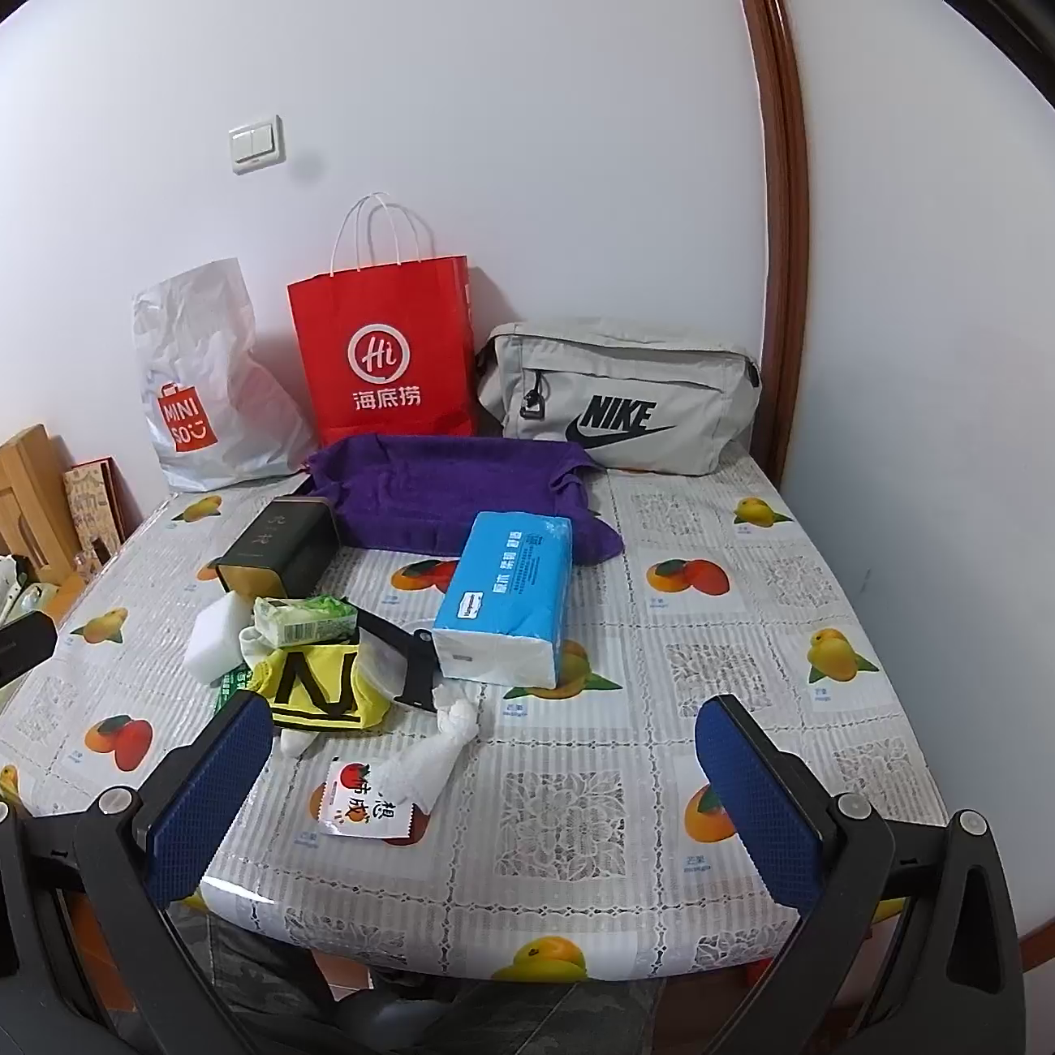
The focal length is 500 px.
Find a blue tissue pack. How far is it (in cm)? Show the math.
Pixel: (498, 628)
Edge pixels: (447, 590), (565, 605)
Span in the image = √((565 − 447)² + (605 − 590)²) = 119 px
True span ≈ 9.0 cm
Depth = focal length × true span ÷ span in the image = 500 × 9.0 ÷ 119 = 37.8 cm
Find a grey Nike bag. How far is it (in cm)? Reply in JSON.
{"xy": [656, 401], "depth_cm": 58.2}
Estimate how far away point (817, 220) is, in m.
0.495
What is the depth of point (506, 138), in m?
0.536
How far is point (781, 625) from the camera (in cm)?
39.3
